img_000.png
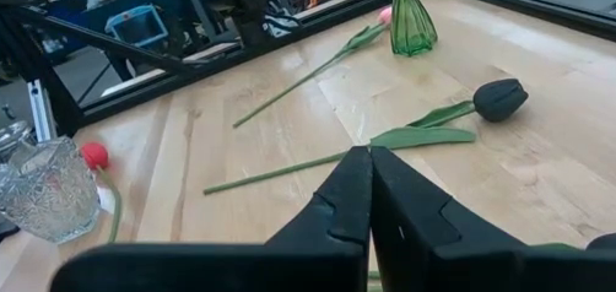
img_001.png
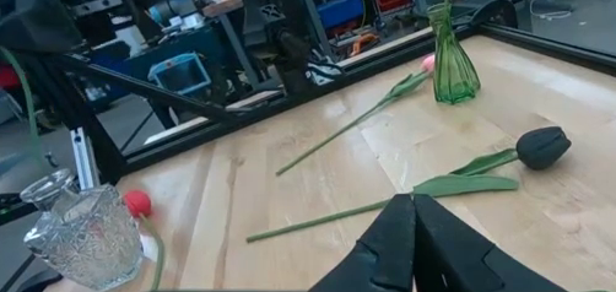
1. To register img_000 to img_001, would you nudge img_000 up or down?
down
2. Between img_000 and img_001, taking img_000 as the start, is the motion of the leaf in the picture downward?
yes
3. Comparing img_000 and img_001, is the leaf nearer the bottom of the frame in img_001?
yes
